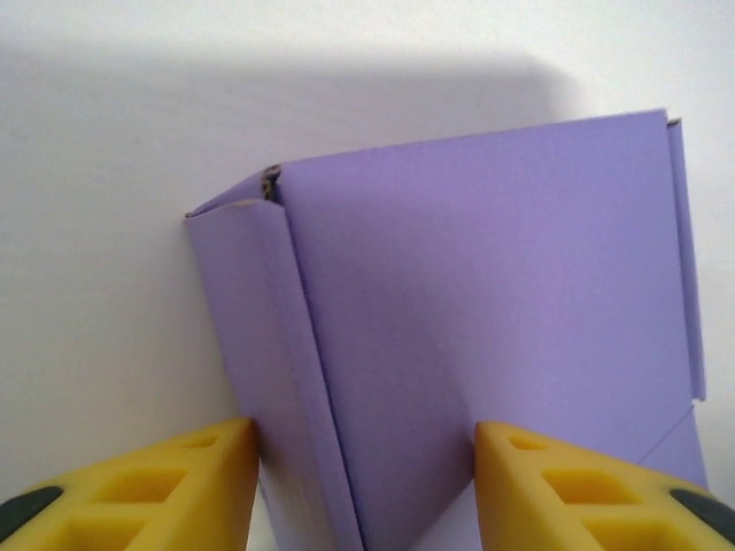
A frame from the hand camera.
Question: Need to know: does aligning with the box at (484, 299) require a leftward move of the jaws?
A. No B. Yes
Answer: A

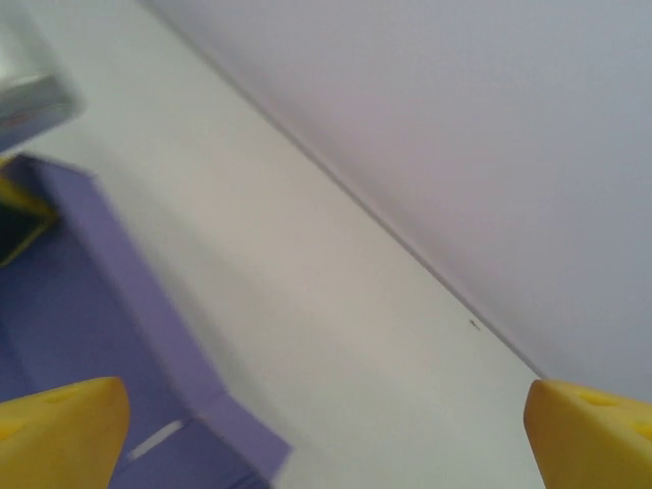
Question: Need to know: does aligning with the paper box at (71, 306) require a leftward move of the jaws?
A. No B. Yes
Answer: B

